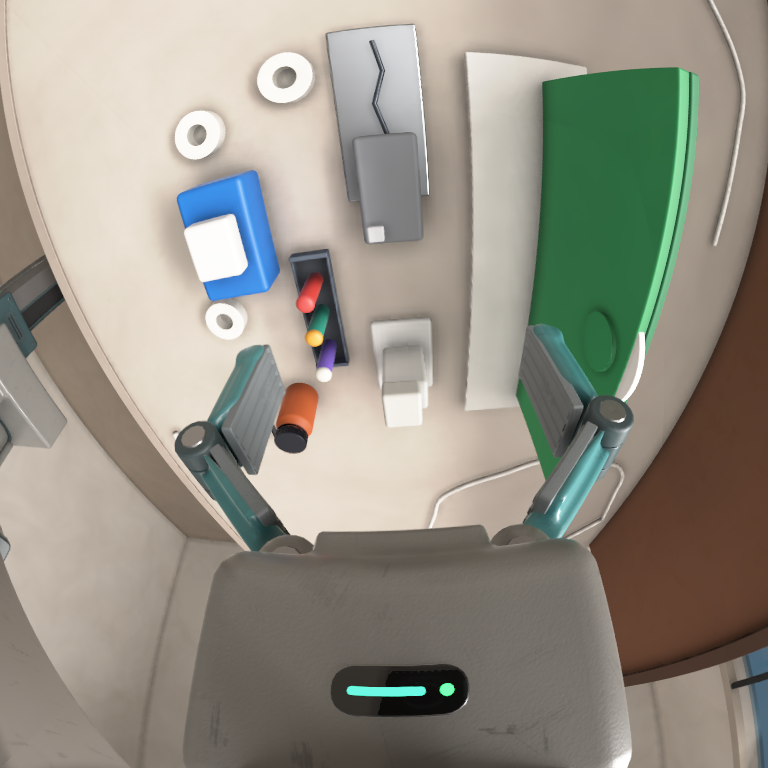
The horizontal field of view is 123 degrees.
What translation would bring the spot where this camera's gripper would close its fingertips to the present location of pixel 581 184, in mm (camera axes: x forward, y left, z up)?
(132, -183, 181)

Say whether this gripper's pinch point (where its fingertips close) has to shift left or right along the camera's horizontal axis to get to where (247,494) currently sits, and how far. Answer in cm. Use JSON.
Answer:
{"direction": "left", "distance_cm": 3.9}

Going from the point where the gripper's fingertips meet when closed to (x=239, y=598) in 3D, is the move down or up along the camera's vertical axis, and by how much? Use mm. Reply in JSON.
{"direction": "down", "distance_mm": 45}

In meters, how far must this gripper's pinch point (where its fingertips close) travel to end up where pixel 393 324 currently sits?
0.377

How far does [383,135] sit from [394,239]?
0.123 meters

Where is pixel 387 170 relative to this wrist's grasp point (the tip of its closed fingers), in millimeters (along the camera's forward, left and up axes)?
(203, 2, 221)

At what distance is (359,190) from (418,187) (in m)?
0.065

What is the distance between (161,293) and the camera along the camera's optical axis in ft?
1.555

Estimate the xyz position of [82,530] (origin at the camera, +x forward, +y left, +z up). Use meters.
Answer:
(1.638, 2.014, -0.978)

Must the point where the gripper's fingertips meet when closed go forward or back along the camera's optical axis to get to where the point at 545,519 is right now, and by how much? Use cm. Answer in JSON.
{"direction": "back", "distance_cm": 6.2}

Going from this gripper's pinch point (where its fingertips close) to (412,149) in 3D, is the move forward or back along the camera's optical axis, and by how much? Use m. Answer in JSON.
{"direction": "forward", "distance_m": 0.186}

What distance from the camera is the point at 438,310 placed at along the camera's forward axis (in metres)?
0.502

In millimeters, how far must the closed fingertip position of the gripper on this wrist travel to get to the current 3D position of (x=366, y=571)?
94

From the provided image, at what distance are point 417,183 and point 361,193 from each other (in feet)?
0.206

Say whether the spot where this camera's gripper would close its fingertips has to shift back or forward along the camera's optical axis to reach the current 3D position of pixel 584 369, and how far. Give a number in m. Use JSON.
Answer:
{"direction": "forward", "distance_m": 0.190}

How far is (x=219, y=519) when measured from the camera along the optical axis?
37.12 inches

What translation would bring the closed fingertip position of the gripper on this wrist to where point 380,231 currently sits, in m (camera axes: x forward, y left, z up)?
(0.244, 0.010, 0.163)

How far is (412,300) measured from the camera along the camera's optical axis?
49.2 cm

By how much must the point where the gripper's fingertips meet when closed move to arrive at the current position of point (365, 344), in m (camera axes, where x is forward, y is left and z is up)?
(0.406, 0.034, 0.050)

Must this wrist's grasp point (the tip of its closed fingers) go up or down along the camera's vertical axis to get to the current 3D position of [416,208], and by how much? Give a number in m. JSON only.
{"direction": "up", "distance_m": 0.187}
